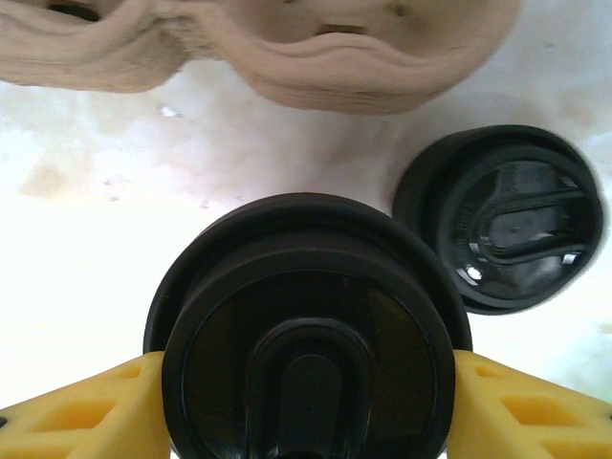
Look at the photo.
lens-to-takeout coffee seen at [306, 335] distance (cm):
8.1
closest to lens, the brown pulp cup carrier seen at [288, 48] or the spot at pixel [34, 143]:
brown pulp cup carrier seen at [288, 48]
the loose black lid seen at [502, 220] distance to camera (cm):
16.2
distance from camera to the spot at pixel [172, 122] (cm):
19.6
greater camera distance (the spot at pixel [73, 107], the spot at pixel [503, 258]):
spot at pixel [73, 107]
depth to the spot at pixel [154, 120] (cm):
19.5
